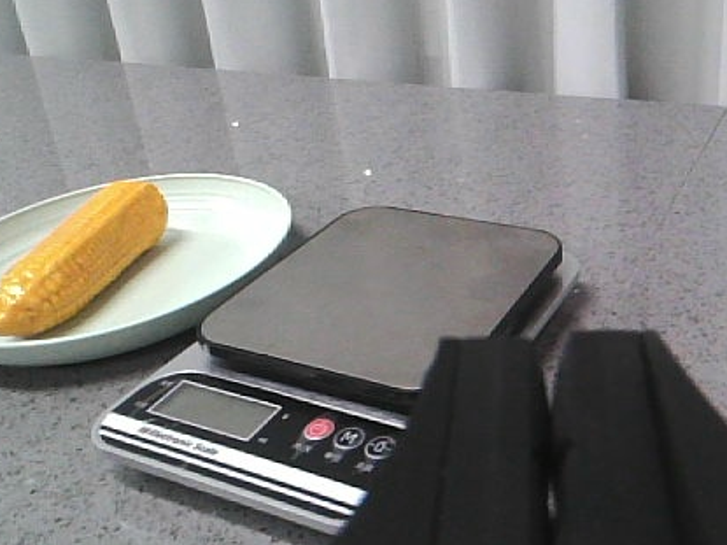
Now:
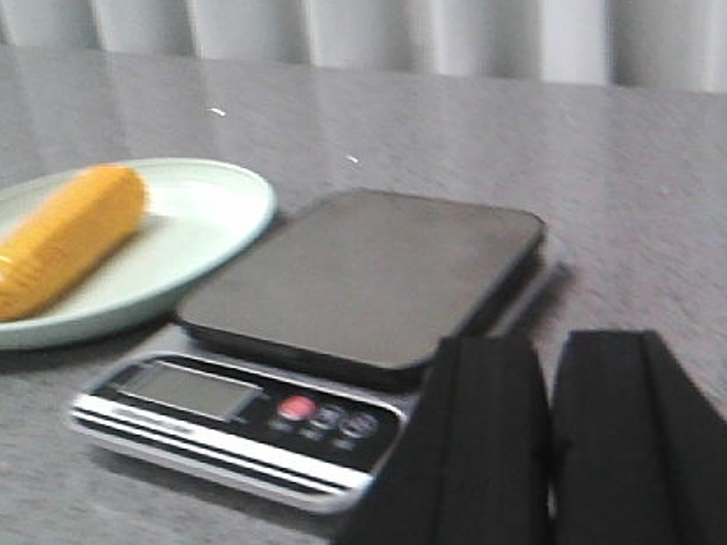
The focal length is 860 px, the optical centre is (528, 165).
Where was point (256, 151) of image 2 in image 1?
[273, 165]
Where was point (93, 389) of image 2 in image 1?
[119, 408]
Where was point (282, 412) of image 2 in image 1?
[304, 433]
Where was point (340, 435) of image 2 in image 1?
[363, 458]
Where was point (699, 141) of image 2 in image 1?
[715, 157]
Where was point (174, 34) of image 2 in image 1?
[190, 44]
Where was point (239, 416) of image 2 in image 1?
[262, 436]
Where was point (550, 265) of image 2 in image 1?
[567, 284]
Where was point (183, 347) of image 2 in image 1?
[206, 366]
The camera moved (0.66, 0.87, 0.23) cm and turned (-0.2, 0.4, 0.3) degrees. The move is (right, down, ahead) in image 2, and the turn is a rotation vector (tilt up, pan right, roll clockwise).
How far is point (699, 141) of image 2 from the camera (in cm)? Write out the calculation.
In image 1: (715, 157)
Lens distortion: small
Without the rotation = (715, 157) rotated by (0.2, -0.4, -0.3) degrees = (709, 153)
Parallax in y = 153 − 141 = 12 px
Pixels from centre = 153 − 165 = -12 px
Depth = (focal length × move down − pixels from centre × move ahead) / parallax = (860 × 0.87 − (-12) × 0.23) / 12 = (748.2 − (-2.76)) / 12 = 750.96 / 12 = 62.6 cm
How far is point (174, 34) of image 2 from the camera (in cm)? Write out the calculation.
In image 1: (190, 44)
Lens distortion: small
Without the rotation = (190, 44) rotated by (0.2, -0.4, -0.3) degrees = (182, 42)
Parallax in x = 182 − 174 = 8 px, too small to triangulate
Depth ≈ 95.1 cm
